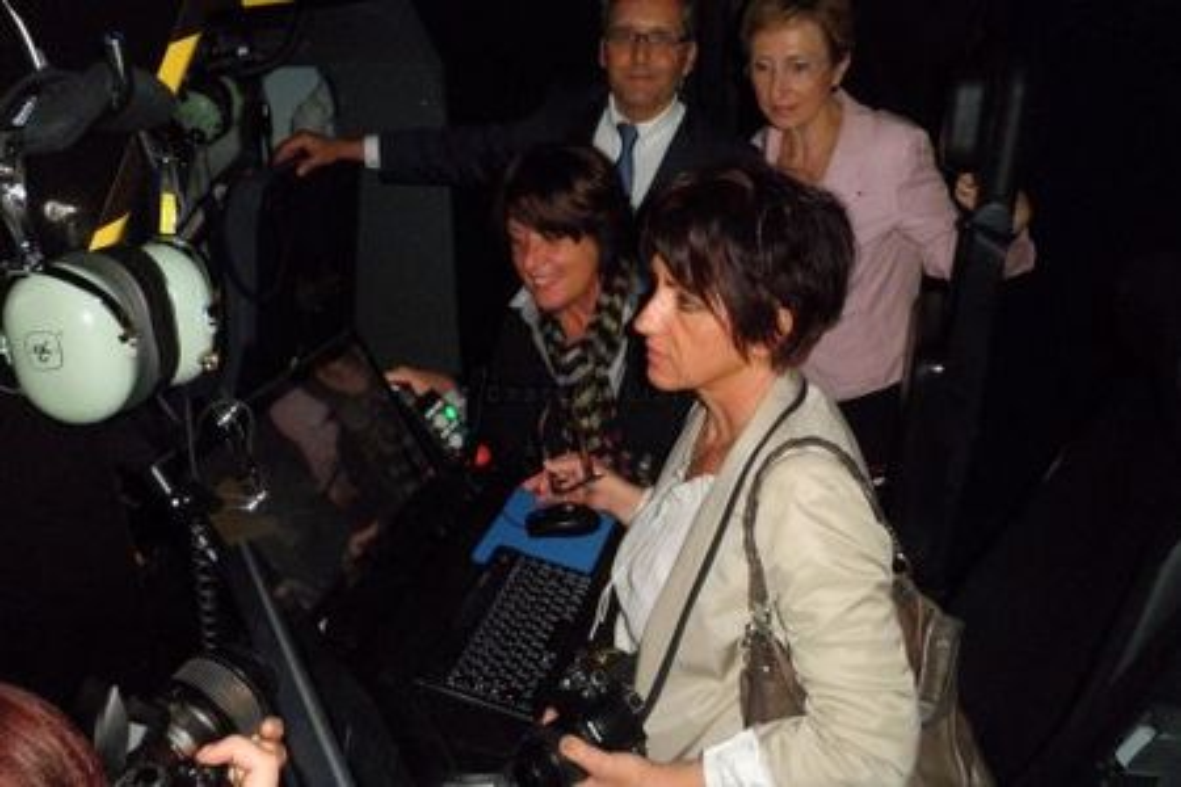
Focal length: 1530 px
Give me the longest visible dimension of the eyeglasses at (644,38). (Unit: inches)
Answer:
5.0 inches
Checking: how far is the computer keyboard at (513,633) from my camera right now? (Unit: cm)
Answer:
179.6 centimeters
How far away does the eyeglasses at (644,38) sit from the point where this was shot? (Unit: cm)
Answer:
237.7 centimeters
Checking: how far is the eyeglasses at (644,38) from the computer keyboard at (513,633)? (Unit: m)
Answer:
1.030 meters
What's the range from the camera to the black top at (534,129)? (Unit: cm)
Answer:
254.3 centimeters
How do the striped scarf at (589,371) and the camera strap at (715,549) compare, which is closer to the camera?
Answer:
The camera strap
